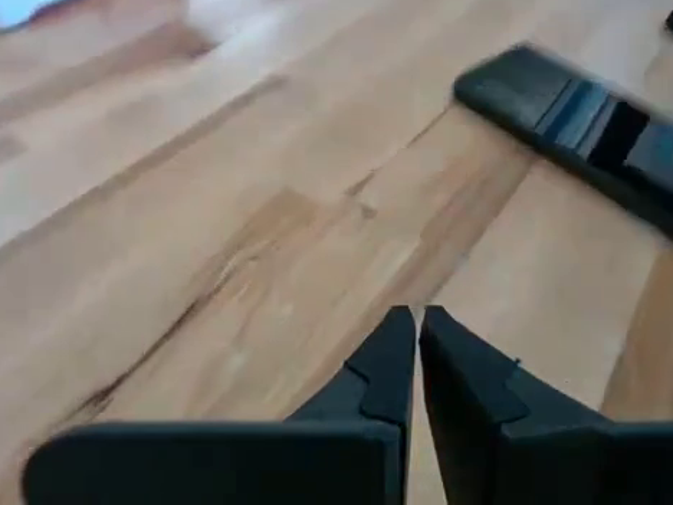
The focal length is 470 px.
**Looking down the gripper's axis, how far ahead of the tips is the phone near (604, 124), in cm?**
Approx. 16.6 centimetres.

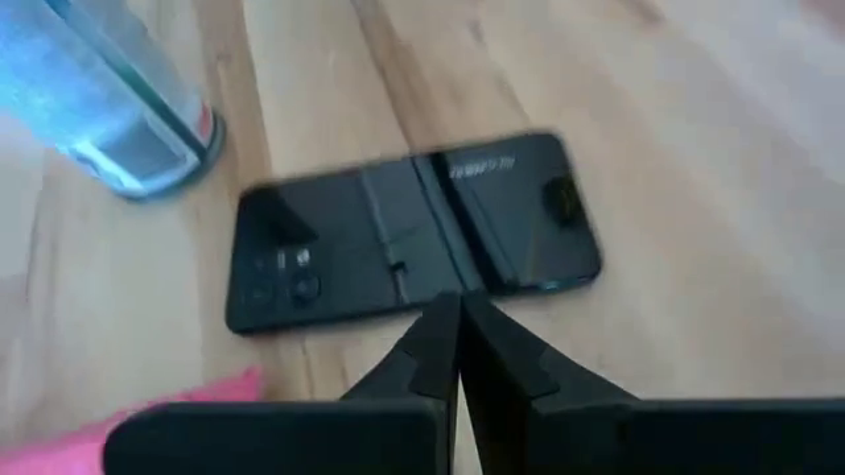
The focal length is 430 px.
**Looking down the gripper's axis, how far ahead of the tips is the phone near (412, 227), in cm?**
Approx. 7.4 centimetres.

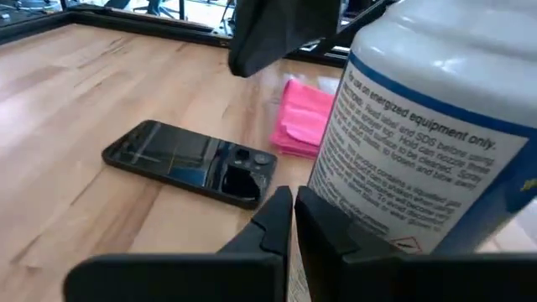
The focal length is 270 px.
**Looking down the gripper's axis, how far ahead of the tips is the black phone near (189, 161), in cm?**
Approx. 13.9 centimetres.

